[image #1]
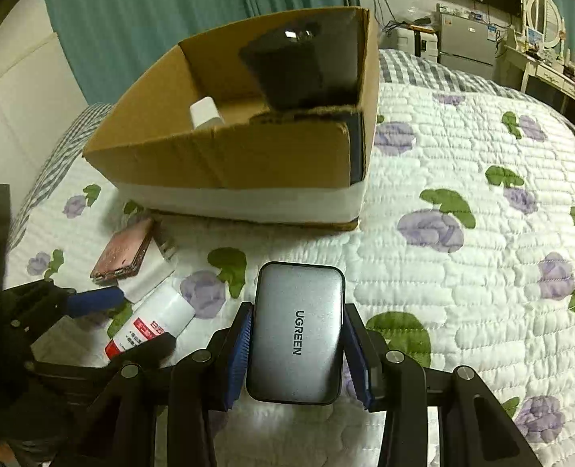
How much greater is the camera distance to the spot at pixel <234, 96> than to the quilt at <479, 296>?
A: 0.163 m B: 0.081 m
A: 0.163 m
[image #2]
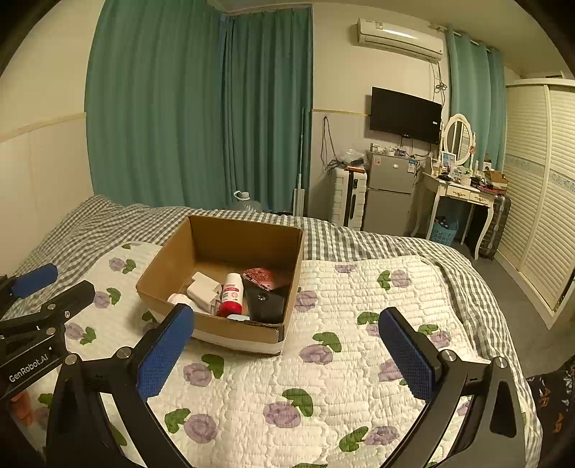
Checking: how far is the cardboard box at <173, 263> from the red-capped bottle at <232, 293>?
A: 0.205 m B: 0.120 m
B: 0.120 m
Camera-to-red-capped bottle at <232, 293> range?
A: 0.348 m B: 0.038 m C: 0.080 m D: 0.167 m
A: 0.348 m
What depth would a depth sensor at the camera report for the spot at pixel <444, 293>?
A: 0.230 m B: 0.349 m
B: 0.349 m
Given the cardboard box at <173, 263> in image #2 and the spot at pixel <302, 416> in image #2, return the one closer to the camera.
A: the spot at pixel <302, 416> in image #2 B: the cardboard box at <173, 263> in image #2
A: the spot at pixel <302, 416> in image #2
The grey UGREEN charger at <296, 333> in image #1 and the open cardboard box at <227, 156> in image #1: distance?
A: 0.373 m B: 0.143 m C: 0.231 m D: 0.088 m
D: 0.088 m
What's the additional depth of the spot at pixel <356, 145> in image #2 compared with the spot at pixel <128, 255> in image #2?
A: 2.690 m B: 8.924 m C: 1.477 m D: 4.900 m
C: 1.477 m
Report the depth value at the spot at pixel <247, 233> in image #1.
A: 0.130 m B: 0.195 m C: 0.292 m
B: 0.195 m
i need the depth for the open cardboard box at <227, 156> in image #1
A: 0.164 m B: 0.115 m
B: 0.115 m
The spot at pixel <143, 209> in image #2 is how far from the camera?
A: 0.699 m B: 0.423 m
A: 0.699 m
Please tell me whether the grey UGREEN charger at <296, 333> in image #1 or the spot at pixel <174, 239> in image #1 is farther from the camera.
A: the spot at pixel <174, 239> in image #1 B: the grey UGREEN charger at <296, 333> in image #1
A: the spot at pixel <174, 239> in image #1
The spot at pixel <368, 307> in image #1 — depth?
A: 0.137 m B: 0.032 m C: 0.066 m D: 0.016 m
A: 0.137 m
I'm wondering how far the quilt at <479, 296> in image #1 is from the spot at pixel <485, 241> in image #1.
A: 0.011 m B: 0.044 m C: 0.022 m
B: 0.044 m
